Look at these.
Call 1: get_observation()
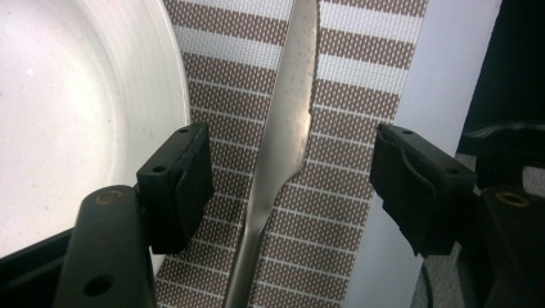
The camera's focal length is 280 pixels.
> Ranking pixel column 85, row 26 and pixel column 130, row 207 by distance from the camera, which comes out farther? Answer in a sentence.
Depth comparison of pixel column 85, row 26 and pixel column 130, row 207: the farther is pixel column 85, row 26.
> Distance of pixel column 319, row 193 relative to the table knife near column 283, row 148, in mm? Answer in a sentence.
Measured in 3D, the distance from the table knife near column 283, row 148 to pixel column 319, row 193 is 28mm.
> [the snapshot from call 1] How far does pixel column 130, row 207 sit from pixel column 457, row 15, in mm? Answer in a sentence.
A straight line from pixel column 457, row 15 to pixel column 130, row 207 would be 145mm long.
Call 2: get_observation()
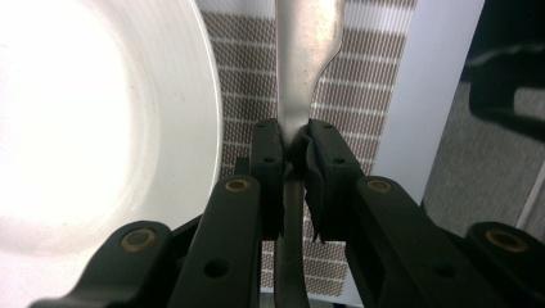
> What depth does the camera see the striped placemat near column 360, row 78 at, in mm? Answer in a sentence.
In this image, the depth of the striped placemat near column 360, row 78 is roughly 139mm.
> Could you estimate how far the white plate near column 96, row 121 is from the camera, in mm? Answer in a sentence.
The distance from the camera to the white plate near column 96, row 121 is 146mm.
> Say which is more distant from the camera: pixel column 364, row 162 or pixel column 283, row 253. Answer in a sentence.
Comparing how far pixel column 364, row 162 and pixel column 283, row 253 are from the camera, the farther is pixel column 364, row 162.
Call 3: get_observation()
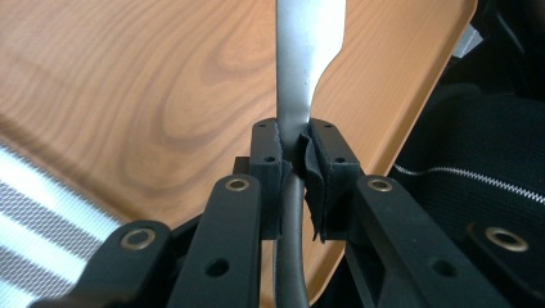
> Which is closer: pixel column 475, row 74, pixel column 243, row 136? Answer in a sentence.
Between pixel column 475, row 74 and pixel column 243, row 136, the lens is nearest to pixel column 243, row 136.
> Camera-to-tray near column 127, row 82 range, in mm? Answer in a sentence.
The distance between the lens and the tray near column 127, row 82 is 152mm.
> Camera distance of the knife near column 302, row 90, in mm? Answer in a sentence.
Relative to the camera, the knife near column 302, row 90 sits at a depth of 96mm.
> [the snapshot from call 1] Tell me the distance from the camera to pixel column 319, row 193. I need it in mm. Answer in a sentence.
Pixel column 319, row 193 has a depth from the camera of 134mm.
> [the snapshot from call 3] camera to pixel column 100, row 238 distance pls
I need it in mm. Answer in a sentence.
Pixel column 100, row 238 is at a depth of 145mm.
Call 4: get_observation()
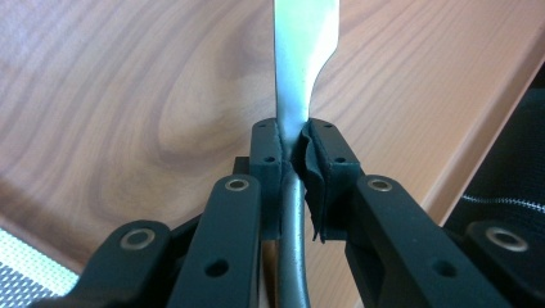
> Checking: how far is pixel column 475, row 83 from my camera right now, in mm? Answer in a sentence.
The camera is separated from pixel column 475, row 83 by 192mm.
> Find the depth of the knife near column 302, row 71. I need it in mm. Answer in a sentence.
The knife near column 302, row 71 has a depth from the camera of 94mm.
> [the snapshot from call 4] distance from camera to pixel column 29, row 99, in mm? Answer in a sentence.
The estimated depth of pixel column 29, row 99 from the camera is 93mm.
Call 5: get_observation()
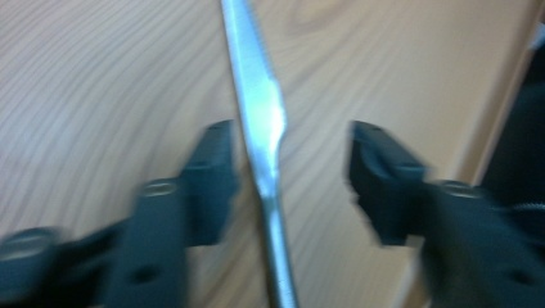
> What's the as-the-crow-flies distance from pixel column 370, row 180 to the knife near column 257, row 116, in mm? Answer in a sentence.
The 3D distance between pixel column 370, row 180 and the knife near column 257, row 116 comes to 77mm.
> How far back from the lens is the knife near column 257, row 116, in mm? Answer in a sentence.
The image puts the knife near column 257, row 116 at a depth of 145mm.
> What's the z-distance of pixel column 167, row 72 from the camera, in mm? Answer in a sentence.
Pixel column 167, row 72 lies at roughly 134mm from the camera.
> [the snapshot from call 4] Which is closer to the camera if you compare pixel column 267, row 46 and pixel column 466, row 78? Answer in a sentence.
Of pixel column 267, row 46 and pixel column 466, row 78, the lower depth value goes to pixel column 267, row 46.
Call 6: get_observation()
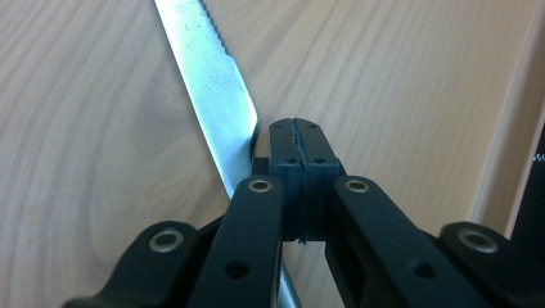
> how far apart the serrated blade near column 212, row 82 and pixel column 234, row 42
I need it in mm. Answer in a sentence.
From the serrated blade near column 212, row 82 to pixel column 234, row 42 it is 19mm.
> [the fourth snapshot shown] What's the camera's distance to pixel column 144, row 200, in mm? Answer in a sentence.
The camera is separated from pixel column 144, row 200 by 110mm.
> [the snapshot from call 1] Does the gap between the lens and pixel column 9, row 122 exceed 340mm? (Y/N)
N
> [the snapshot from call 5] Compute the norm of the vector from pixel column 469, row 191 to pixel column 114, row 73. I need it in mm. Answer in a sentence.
A straight line from pixel column 469, row 191 to pixel column 114, row 73 would be 142mm long.
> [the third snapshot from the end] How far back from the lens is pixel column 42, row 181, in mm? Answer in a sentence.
The range from the camera to pixel column 42, row 181 is 96mm.
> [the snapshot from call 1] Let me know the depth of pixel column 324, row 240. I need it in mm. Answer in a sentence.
The camera depth at pixel column 324, row 240 is 135mm.
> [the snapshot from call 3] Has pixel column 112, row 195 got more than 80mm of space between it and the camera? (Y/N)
Y
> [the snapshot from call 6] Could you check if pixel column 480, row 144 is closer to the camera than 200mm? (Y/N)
Y
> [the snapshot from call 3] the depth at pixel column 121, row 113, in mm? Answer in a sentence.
The z-distance from the camera to pixel column 121, row 113 is 150mm.
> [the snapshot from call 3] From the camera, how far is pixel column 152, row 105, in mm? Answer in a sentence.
Measured from the camera, pixel column 152, row 105 is 157mm away.
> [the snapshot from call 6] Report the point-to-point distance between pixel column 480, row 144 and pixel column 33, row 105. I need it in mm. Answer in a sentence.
The 3D distance between pixel column 480, row 144 and pixel column 33, row 105 comes to 184mm.
